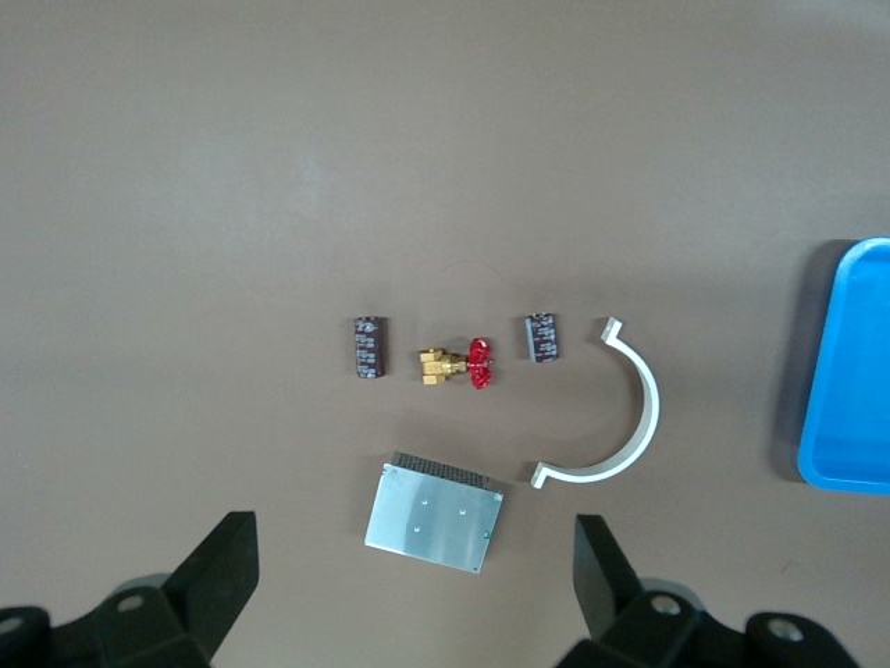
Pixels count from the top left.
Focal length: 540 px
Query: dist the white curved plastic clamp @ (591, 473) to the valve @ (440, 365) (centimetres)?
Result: I get 20.3 centimetres.
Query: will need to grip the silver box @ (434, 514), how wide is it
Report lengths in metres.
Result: Maybe 0.128 metres.
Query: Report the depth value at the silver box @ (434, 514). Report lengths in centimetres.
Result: I'd say 57.6 centimetres.
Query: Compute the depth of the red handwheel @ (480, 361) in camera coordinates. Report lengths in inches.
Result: Its depth is about 21.3 inches.
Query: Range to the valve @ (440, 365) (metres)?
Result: Roughly 0.557 metres.
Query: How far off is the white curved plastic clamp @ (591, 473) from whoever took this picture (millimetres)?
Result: The camera is 581 millimetres from the white curved plastic clamp @ (591, 473).
